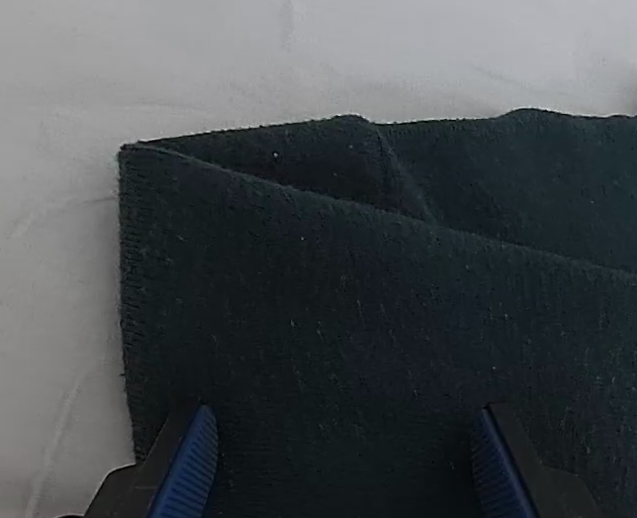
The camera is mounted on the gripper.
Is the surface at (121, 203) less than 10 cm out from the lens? no
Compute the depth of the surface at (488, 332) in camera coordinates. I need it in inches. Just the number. 5
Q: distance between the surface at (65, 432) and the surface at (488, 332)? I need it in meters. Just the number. 0.10
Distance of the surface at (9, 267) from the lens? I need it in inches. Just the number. 5
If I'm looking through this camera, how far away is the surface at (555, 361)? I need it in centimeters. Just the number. 14
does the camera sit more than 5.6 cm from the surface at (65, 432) yes
